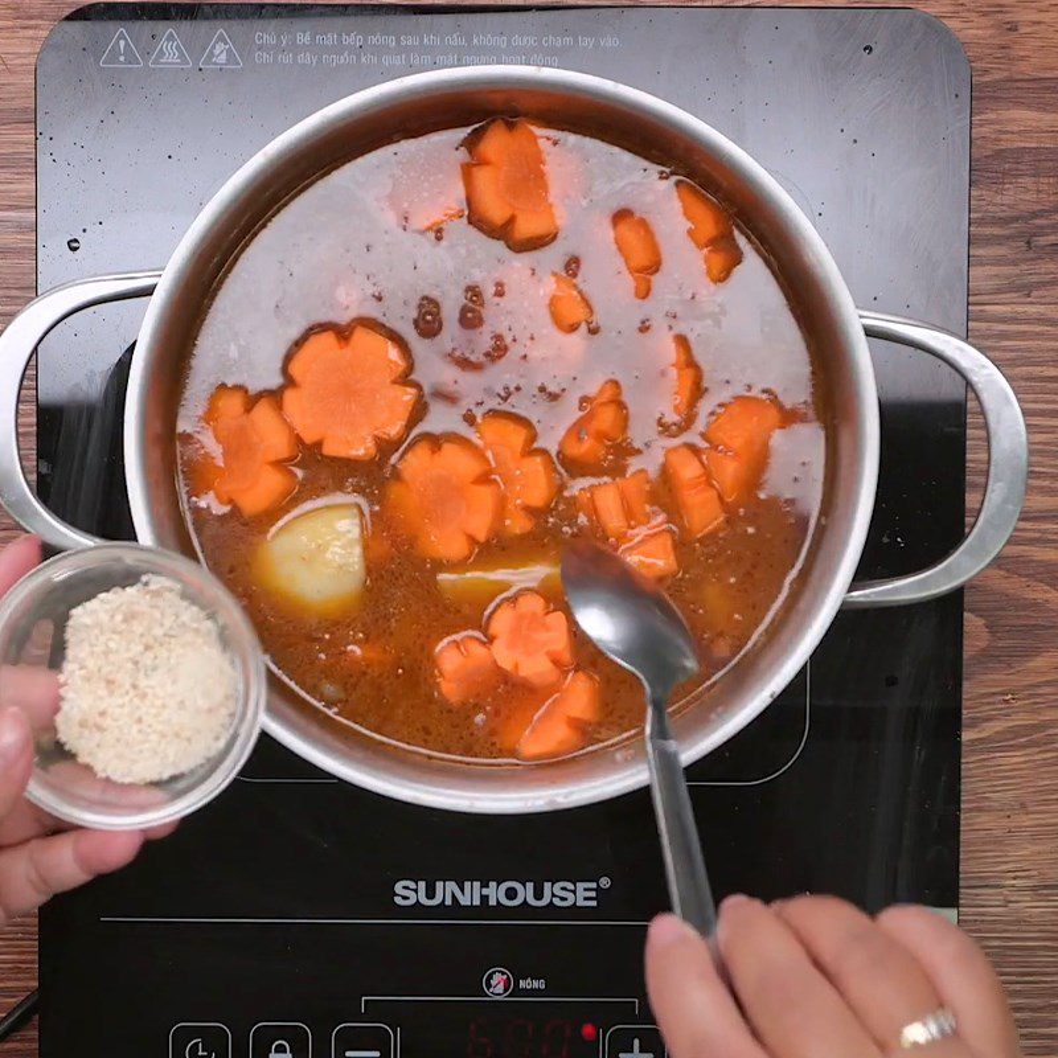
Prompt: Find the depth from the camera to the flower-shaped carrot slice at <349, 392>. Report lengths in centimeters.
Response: 49.1 centimeters.

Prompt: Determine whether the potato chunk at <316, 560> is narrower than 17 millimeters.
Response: No.

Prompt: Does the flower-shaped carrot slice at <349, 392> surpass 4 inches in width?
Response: No.

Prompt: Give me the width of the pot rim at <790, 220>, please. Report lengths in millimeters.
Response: 208 millimeters.

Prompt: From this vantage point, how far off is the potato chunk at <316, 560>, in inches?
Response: 19.6 inches.

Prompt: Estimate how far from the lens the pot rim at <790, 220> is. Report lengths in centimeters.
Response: 46.7 centimeters.

